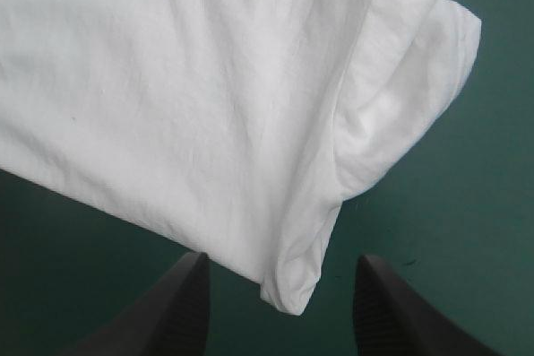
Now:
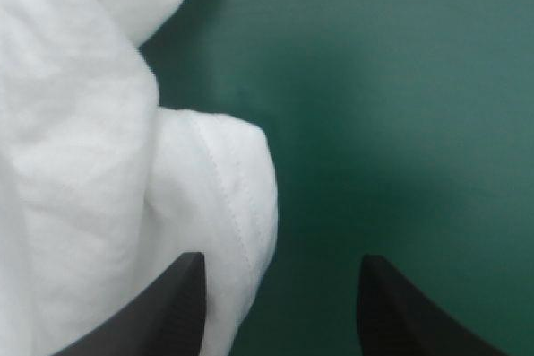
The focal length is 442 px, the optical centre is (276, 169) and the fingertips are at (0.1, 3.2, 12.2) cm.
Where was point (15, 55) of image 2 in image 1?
out of view
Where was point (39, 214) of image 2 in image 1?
[376, 16]
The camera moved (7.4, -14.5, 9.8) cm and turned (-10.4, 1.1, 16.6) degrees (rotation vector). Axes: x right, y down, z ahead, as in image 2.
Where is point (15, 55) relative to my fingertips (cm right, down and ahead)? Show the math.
Match in image 1: out of view, so can't triangulate
Depth by eye ≈ 11.0 cm
Right of the camera = (x - centre x) * depth / focal length = (15 - 276) * 11.0 / 442 = -6.5 cm
Down from the camera = (y - centre y) * depth / focal length = (55 - 169) * 11.0 / 442 = -2.8 cm
From the fingertips = (right, down, depth) - fingertips = (-6.5, -2.8, 11.0) - (0.1, 3.2, 12.2) = (-6.6, -6.0, -1.2) cm
Between the fingers? no
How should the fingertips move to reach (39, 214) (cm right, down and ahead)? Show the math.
Match in image 1: (376, 16)
Lens distortion: small
Corrected for the turn = (376, 16) rotated by (10.4, -1.1, -16.6) degrees = (312, -103)
Disparity in y = -103 - 214 = -317 px
Pixels from centre = -103 - 169 = -272 px
Depth = (focal length * move down - pixels from centre * move ahead) / disparity = (442 * (-14.5) - (-272) * 9.8) / (-317) = (-6409 - (-2665.6)) / (-317) = -3743.4 / (-317) = 11.8 cm
Right of the camera = (x - centre x) * depth / focal length = (39 - 276) * 11.8 / 442 = -6.3 cm
Down from the camera = (y - centre y) * depth / focal length = (214 - 169) * 11.8 / 442 = 1.2 cm
From the fingertips = (right, down, depth) - fingertips = (-6.3, 1.2, 11.8) - (0.1, 3.2, 12.2) = (-6.4, -2.0, -0.4) cm
Between the fingers? no
